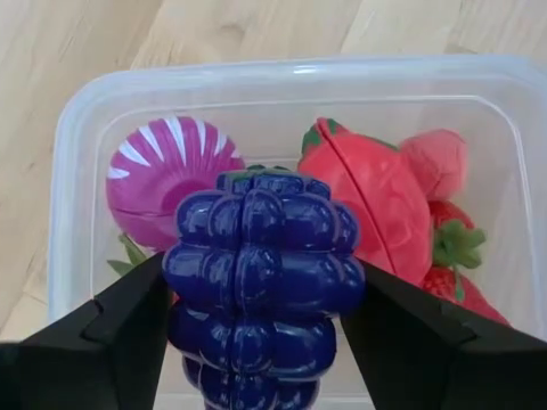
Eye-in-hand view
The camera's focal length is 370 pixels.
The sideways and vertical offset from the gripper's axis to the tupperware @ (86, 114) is 59 mm left and 42 mm up.
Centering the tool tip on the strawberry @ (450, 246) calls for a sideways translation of 78 mm right.
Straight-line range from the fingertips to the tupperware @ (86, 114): 81 mm.
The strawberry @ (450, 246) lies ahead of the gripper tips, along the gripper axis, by 33 mm.
